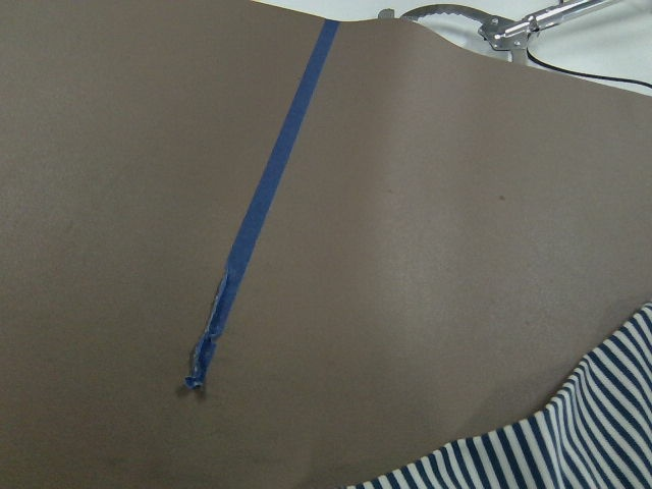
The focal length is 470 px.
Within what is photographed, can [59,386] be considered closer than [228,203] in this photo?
Yes

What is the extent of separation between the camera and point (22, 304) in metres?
0.20

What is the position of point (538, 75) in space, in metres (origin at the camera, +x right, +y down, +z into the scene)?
(0.138, -0.111, 0.308)

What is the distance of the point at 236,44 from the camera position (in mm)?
297

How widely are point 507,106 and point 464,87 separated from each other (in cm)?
2.9

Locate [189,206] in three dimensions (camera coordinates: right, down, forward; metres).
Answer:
(-0.067, -0.020, 0.234)

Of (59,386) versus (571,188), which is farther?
(571,188)

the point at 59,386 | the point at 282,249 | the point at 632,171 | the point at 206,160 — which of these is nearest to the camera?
the point at 59,386

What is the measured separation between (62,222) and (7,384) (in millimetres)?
76

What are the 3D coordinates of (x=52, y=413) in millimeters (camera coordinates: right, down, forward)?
(-105, 64, 181)

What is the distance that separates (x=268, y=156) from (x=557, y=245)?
157 millimetres

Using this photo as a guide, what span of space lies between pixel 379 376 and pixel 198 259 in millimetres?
97

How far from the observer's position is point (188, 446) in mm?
179

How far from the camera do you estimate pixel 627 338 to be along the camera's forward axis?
0.696ft

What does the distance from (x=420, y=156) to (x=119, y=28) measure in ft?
0.67

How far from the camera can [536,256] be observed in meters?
0.24

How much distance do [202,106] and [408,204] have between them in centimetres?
12.8

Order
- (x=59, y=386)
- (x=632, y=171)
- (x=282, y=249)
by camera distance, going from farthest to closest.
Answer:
1. (x=632, y=171)
2. (x=282, y=249)
3. (x=59, y=386)

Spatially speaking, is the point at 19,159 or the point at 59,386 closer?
the point at 59,386

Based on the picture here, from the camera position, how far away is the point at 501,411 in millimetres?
197

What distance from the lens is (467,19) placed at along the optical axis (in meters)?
0.49

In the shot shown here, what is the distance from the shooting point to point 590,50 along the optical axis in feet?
1.66

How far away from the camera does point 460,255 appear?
0.23 m
